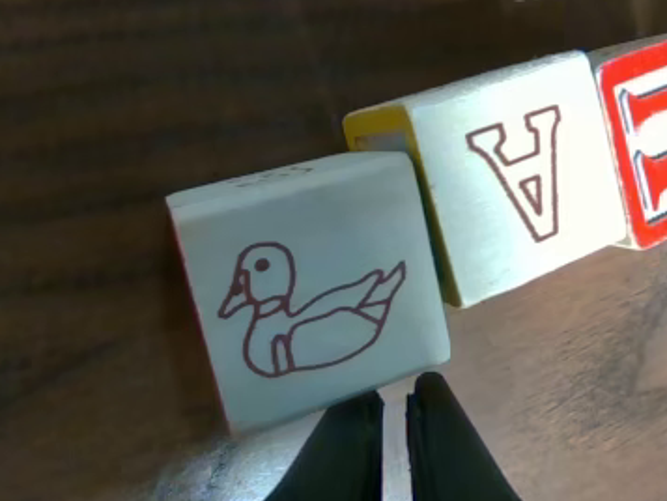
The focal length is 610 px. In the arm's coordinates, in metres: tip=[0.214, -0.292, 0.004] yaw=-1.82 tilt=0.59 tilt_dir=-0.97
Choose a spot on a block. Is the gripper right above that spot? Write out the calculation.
Block: pixel (301, 234)
Going straight down, the gripper lands at: (356, 374)
Error right in the image ≈ -0.019 m
Error up in the image ≈ 0.028 m
Image right, in the arm's axes = (cos(yaw), sin(yaw)) = (cos(-1.82), sin(-1.82)) = (-0.247, -0.969)
Image up, in the arm's axes = (-sin(yaw), cos(yaw)) = (0.969, -0.247)
Move = error right * image right + error up * image up = -0.019 * (-0.247, -0.969) + 0.028 * (0.969, -0.247) = (0.032, 0.011) m
Target = tip + move = (0.214, -0.292) + (0.032, 0.011) = (0.246, -0.281) m
Length of the move = sqrt(0.032^2 + 0.011^2) = 0.034 m
Lined up (within 0.02 m)? 0.034 >= 0.02, so no
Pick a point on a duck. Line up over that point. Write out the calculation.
Duck: pixel (305, 335)
Going straight down, the gripper lands at: (356, 374)
Error right in the image ≈ -0.018 m
Error up in the image ≈ 0.016 m
Image right, in the arm's axes = (cos(yaw), sin(yaw)) = (cos(-1.82), sin(-1.82)) = (-0.247, -0.969)
Image up, in the arm's axes = (-sin(yaw), cos(yaw)) = (0.969, -0.247)
Move = error right * image right + error up * image up = -0.018 * (-0.247, -0.969) + 0.016 * (0.969, -0.247) = (0.020, 0.013) m
Target = tip + move = (0.214, -0.292) + (0.020, 0.013) = (0.234, -0.279) m
Length of the move = sqrt(0.020^2 + 0.013^2) = 0.024 m
Lined up before moving (within 0.02 m)? 0.024 >= 0.02, so no
